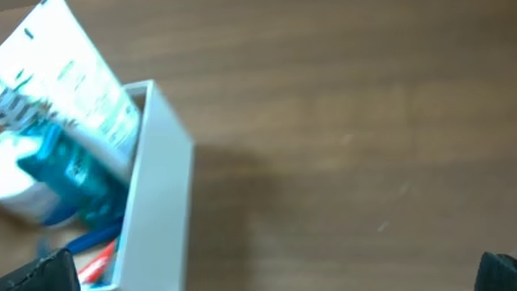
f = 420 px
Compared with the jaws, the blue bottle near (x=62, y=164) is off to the left.
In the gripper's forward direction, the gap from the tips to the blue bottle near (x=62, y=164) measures 0.212 m.
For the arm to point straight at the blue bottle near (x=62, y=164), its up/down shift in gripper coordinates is 0.100 m down.
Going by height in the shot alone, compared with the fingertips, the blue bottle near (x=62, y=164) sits higher.
